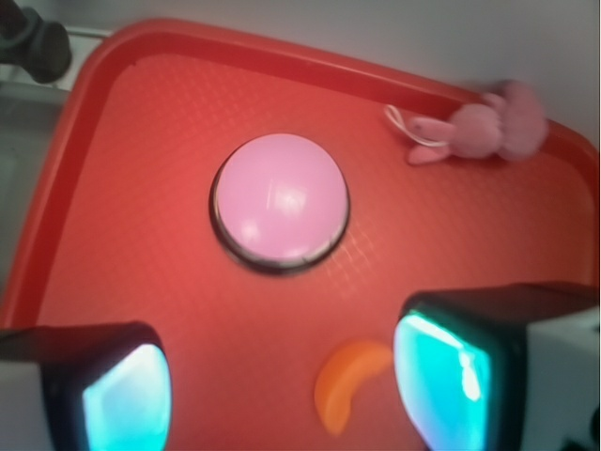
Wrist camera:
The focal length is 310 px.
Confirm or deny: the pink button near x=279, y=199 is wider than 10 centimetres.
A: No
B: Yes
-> A
